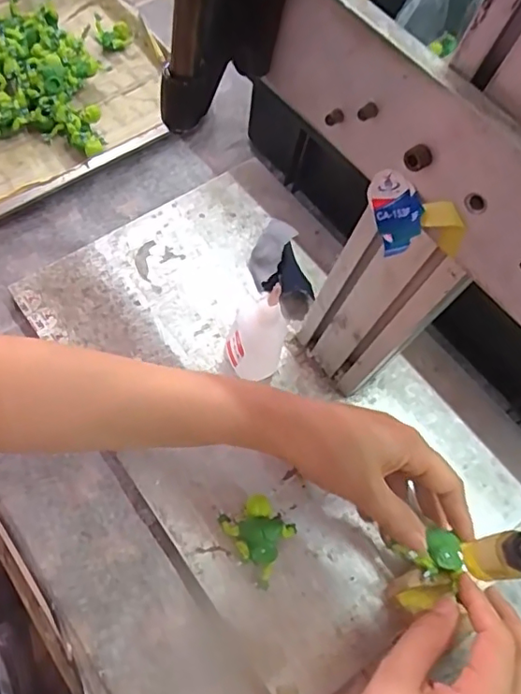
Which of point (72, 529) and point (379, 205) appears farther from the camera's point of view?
point (72, 529)

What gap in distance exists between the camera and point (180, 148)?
1.678 feet

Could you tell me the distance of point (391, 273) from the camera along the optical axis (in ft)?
1.032

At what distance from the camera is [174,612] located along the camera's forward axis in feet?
1.148

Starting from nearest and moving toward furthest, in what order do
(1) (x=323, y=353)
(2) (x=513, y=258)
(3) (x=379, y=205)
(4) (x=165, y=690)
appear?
(2) (x=513, y=258)
(3) (x=379, y=205)
(4) (x=165, y=690)
(1) (x=323, y=353)

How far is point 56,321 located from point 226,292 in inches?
5.27

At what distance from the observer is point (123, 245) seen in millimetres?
442

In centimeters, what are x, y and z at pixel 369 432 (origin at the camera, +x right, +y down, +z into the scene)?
(5.9, 4.8, 33.0)

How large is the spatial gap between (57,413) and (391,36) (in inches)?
9.57

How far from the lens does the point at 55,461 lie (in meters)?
0.377

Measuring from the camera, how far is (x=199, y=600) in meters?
0.354

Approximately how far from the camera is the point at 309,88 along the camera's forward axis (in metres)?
0.278

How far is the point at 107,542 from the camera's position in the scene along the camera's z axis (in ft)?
1.170

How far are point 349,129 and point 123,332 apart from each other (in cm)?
22.2

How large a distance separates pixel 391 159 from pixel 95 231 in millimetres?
276

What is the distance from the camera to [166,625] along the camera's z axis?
347mm

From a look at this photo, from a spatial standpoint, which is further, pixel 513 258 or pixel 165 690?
pixel 165 690

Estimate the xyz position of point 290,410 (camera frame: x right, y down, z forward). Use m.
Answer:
(0.015, 0.035, 0.316)

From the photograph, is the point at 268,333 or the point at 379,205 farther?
the point at 268,333

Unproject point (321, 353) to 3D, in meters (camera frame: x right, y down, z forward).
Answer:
(0.042, 0.004, 0.419)

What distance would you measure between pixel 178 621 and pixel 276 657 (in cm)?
6.1

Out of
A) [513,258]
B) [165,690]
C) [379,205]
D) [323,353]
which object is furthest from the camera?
[323,353]

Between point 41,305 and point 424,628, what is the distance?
0.323 m
